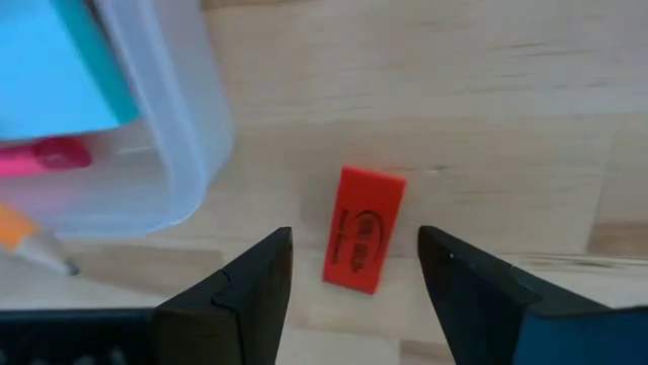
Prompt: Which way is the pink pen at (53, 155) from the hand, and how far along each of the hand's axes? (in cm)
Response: left: 10.6 centimeters, up: 2.6 centimeters, forward: 1.2 centimeters

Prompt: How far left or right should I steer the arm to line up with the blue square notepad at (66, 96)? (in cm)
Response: left: 8.0 centimeters

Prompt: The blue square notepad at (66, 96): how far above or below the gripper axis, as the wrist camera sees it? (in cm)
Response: up: 4.7 centimeters

